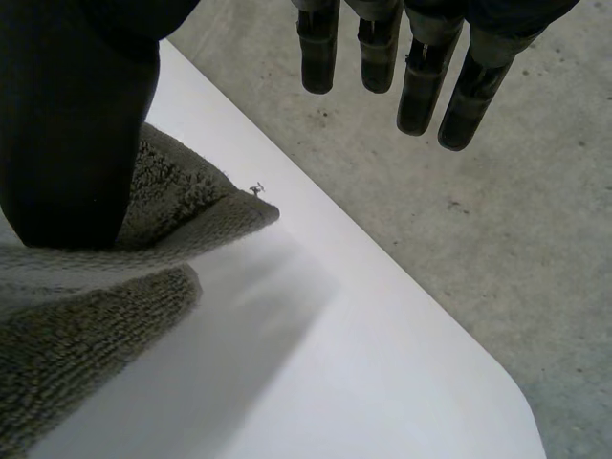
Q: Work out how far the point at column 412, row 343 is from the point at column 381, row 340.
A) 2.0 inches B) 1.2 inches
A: A)
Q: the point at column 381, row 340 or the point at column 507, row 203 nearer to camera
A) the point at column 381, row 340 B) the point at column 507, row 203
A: A)
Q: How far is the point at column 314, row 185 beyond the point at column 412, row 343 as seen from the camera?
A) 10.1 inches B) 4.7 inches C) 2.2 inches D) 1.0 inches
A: B)
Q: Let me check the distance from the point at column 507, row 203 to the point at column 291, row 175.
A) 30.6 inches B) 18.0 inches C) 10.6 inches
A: C)
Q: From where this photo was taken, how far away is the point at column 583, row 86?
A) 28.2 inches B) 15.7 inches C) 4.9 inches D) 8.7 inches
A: B)
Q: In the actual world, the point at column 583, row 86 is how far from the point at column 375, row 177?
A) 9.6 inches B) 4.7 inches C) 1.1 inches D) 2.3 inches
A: A)
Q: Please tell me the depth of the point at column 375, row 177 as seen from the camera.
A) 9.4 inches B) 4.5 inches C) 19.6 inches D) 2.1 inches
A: C)
